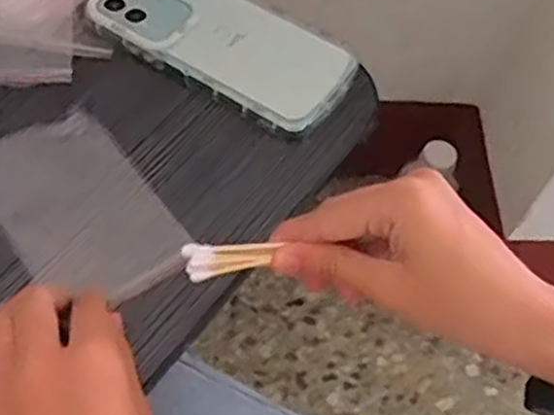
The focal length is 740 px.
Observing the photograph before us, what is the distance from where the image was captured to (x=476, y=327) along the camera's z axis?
319 millimetres

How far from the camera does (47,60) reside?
0.447 meters

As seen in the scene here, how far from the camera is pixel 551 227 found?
788 millimetres

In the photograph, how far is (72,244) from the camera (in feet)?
1.285

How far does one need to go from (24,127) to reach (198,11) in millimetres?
131

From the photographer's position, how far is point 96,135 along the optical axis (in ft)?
1.399

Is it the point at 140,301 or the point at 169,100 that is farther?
the point at 169,100

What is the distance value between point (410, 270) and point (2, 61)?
279 millimetres

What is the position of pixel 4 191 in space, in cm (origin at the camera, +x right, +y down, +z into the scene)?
(-14.9, -0.8, 40.1)

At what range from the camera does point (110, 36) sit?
463mm

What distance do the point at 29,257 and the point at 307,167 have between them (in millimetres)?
165

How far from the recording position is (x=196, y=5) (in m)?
0.475

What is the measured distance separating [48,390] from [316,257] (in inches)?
5.18

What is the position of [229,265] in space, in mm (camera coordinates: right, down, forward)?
(-22, 27, 348)

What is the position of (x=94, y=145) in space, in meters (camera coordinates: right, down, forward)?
(-0.104, -0.036, 0.423)

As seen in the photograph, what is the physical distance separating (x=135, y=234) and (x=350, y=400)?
54.4 centimetres

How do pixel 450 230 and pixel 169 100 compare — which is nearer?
pixel 450 230

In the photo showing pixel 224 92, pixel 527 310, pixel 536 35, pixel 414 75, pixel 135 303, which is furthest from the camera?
pixel 414 75

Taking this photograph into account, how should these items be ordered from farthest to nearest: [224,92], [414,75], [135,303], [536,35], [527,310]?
[414,75]
[536,35]
[224,92]
[135,303]
[527,310]

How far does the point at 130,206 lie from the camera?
40.4 centimetres

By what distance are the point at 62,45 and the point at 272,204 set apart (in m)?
0.164

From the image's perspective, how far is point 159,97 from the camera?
455 mm

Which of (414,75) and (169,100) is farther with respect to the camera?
(414,75)
